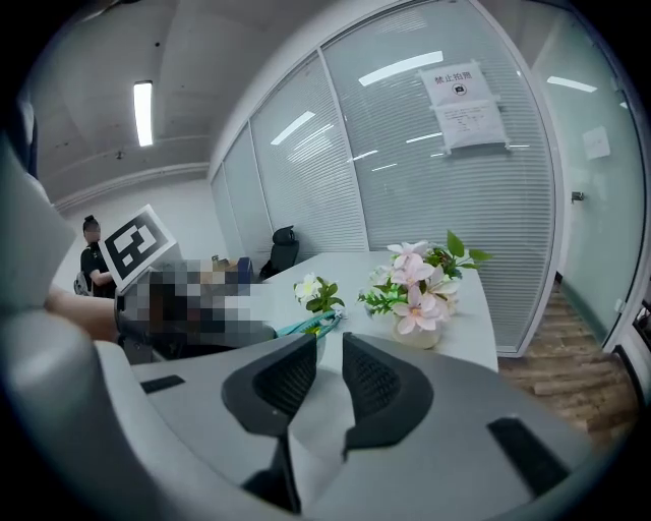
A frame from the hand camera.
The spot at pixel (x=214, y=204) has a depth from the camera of 112 in.
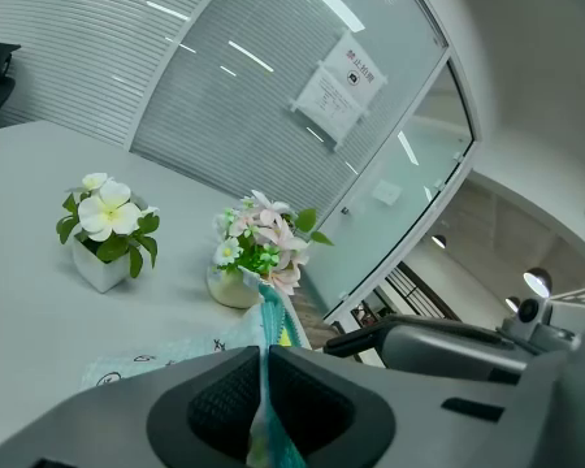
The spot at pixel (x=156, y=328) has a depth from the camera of 8 in.
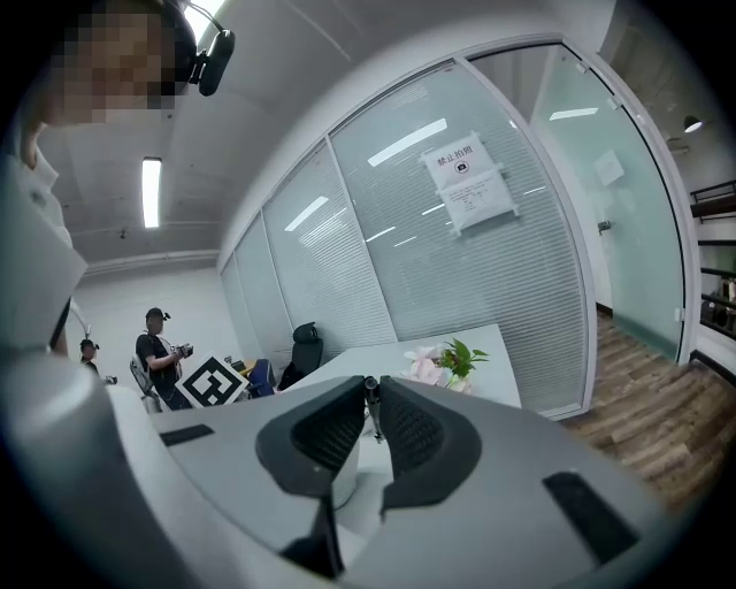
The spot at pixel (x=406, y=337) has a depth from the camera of 41 in.
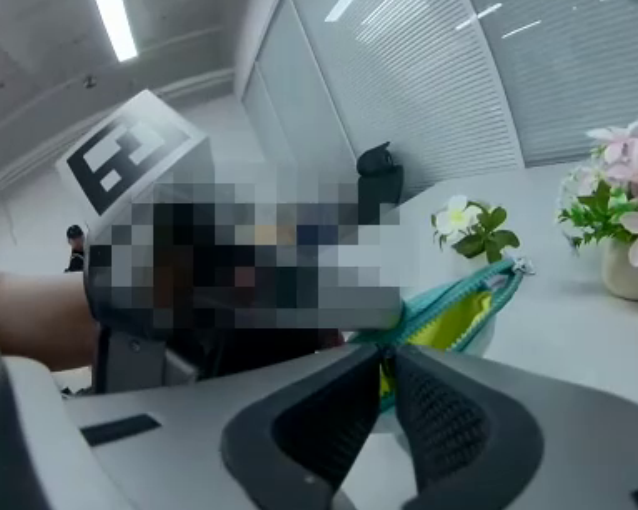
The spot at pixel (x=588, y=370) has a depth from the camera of 6 in.
